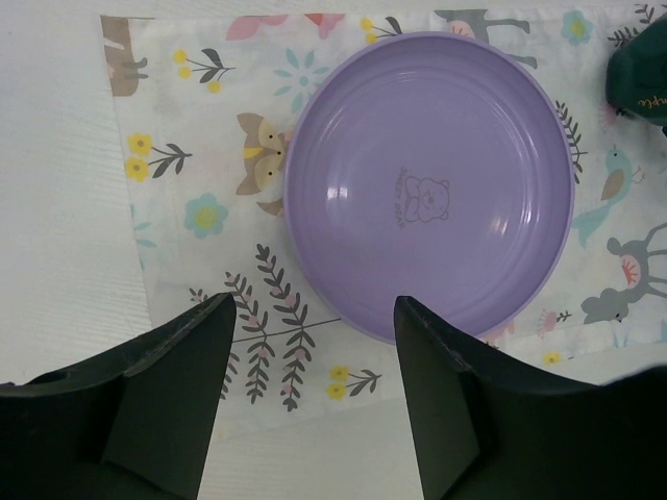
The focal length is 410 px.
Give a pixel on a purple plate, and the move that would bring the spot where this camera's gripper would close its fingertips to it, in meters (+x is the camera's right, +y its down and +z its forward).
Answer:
[429,188], offset (0.074, -0.063, 0.127)

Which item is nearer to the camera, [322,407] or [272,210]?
[272,210]

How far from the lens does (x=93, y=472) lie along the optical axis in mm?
65

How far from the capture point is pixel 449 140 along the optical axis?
0.275 metres

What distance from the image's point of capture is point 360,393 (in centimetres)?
28.2

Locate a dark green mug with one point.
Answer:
(640, 73)

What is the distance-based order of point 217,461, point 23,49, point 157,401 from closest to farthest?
point 157,401 → point 23,49 → point 217,461

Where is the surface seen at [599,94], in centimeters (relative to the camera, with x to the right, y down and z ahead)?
(20.2, -12.1, 30.0)

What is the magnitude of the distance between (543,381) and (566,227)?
0.245 m

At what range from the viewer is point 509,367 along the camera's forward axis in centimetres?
8.1

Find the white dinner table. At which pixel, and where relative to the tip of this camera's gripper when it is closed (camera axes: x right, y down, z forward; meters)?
[53, 208], offset (-0.153, -0.044, 0.083)

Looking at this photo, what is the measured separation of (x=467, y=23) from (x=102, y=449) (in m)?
0.310

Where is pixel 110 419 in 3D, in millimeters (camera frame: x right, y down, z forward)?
(-36, 27, 67)

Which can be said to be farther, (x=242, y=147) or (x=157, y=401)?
(x=242, y=147)

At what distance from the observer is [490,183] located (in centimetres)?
28.5

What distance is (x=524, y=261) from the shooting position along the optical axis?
0.948 ft

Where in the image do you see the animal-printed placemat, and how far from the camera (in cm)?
[198, 156], 24.5 cm

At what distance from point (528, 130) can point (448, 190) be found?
0.070 meters

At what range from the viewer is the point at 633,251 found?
1.051 ft

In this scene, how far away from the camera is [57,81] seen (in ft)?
0.742

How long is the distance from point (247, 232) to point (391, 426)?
17.1 cm
